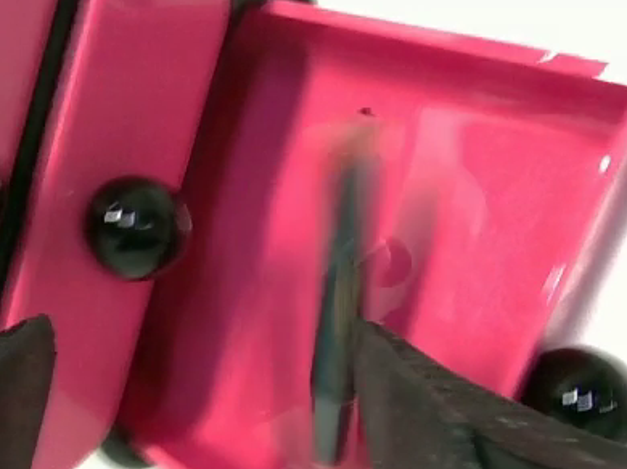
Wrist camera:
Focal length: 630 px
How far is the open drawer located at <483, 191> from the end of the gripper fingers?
Something like 4.3 inches.
